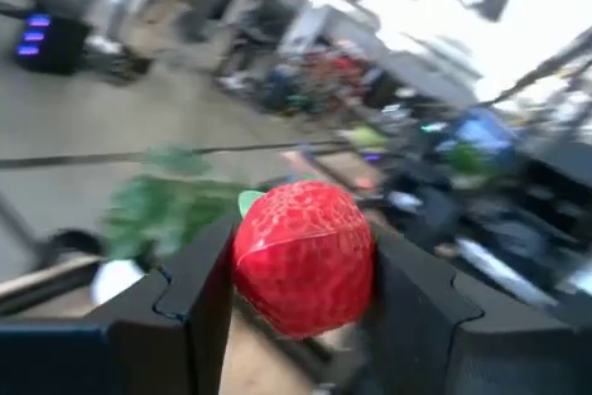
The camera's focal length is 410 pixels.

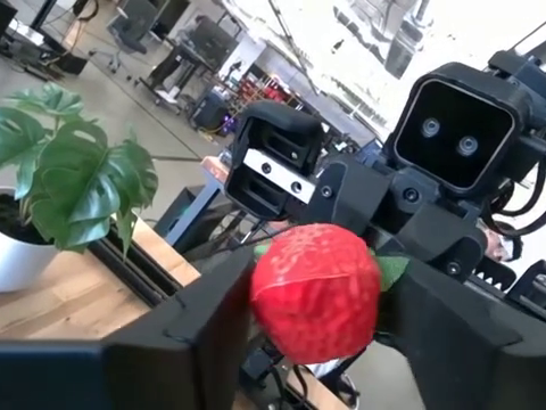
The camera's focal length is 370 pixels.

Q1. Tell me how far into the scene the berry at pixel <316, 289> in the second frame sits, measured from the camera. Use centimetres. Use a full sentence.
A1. The berry at pixel <316, 289> in the second frame has a depth from the camera of 9.0 cm.

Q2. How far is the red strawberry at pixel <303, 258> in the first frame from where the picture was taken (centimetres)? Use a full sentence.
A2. The red strawberry at pixel <303, 258> in the first frame appears at a camera distance of 7.9 cm.

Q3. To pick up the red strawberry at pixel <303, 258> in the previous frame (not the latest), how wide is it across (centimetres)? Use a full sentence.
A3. The breadth of the red strawberry at pixel <303, 258> in the previous frame (not the latest) is about 3.0 cm.

